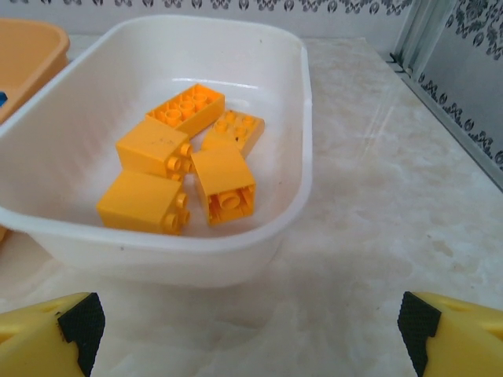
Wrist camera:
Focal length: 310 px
> Robot, how far forward along the tool axis is the white tub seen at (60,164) from your fingertips?
11.9 cm.
> How do I reposition the tool tip sideways and up or down so it's aimed at the white tub?
Left by 12.4 cm, then up by 0.2 cm.
